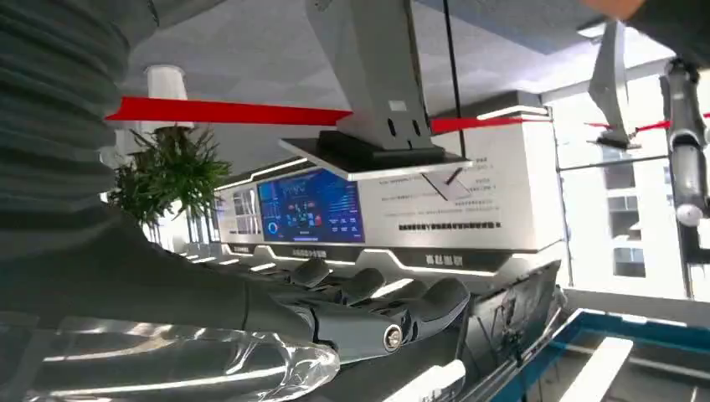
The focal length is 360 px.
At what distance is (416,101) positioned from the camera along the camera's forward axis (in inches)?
41.80
